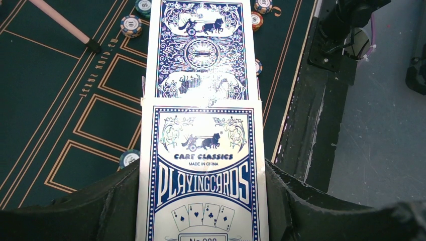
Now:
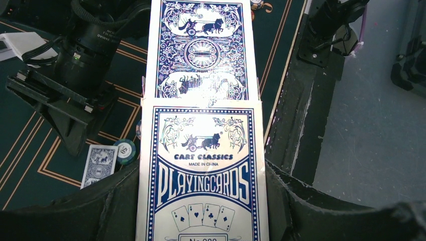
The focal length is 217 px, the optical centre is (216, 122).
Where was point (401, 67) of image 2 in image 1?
[417, 70]
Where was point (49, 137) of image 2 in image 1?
[55, 149]
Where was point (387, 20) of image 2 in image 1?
[400, 22]
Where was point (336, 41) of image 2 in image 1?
[347, 45]
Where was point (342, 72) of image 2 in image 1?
[355, 76]
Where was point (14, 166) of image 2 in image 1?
[20, 179]
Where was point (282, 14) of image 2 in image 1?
[291, 18]
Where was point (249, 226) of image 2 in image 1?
moved
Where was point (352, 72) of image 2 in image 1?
[365, 76]
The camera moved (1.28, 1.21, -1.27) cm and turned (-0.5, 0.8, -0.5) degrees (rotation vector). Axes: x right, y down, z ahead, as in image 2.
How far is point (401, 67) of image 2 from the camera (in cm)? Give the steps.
Match in image 1: (417, 70)
Lens distortion: small
With the camera's turn undone = (417, 70) rotated by (0.5, -0.8, 0.5) degrees = (412, 70)
Parallax in x = 412 - 401 = 11 px
Pixels from centre = 412 - 216 = 196 px
Depth = (focal length × move right - pixels from centre × move ahead) / parallax = (217 × 1.28 - 196 × (-1.27)) / 11 = (277.76 - (-248.92)) / 11 = 526.68 / 11 = 47.9 cm
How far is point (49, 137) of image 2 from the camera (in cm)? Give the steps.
Match in image 1: (55, 149)
Lens distortion: small
With the camera's turn undone = (55, 149) rotated by (0.5, -0.8, 0.5) degrees = (50, 146)
Parallax in y = 146 - 137 = 9 px, too small to triangulate
Depth by eye ≈ 37.3 cm
